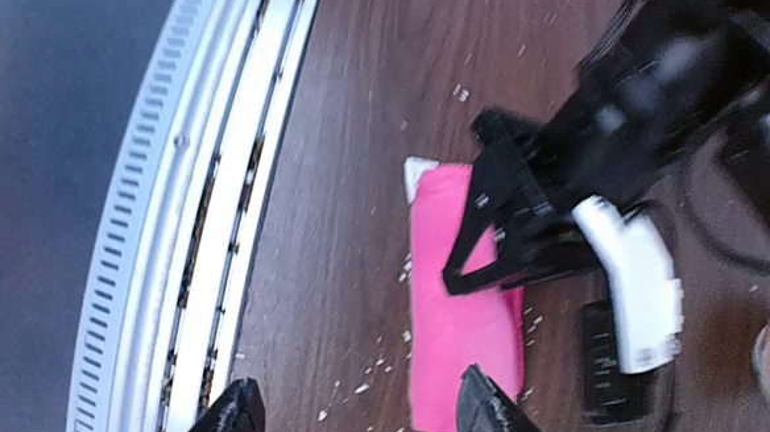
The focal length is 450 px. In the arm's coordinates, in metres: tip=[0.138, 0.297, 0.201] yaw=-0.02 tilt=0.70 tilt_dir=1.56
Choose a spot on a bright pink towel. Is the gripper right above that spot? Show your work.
Bright pink towel: at (460, 332)
Where the gripper would land: (363, 330)
Gap right in the picture ~ 0.054 m
Gap up in the picture ~ 0.001 m
Picture right, in the arm's axes = (cos(yaw), sin(yaw)) = (cos(-0.02), sin(-0.02)) = (1.000, -0.020)
Picture up, in the arm's axes = (-sin(yaw), cos(yaw)) = (0.020, 1.000)
Move = gap right * picture right + gap up * picture up = 0.054 * (1.000, -0.020) + 0.001 * (0.020, 1.000) = (0.054, 0.000) m
Target = tip + move = (0.138, 0.297) + (0.054, 0.000) = (0.192, 0.297) m
Length of the move = sqrt(0.054**2 + 0.000**2) = 0.054 m
Lined up (within 0.02 m)? 0.054 >= 0.02, so no
